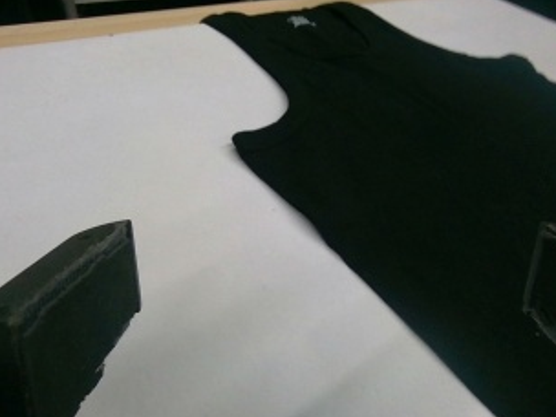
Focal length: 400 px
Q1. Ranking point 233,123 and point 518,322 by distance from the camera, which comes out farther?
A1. Point 233,123

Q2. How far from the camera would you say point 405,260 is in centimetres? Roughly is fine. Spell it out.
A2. Twenty-one centimetres

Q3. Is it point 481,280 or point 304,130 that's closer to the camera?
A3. Point 481,280

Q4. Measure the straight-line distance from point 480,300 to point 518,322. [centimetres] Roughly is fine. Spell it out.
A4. Two centimetres

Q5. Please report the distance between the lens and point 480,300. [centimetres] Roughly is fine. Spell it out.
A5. Twenty centimetres

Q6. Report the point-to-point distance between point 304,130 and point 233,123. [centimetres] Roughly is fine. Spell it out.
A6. Five centimetres

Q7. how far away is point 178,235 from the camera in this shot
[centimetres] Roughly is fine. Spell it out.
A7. Twenty-one centimetres

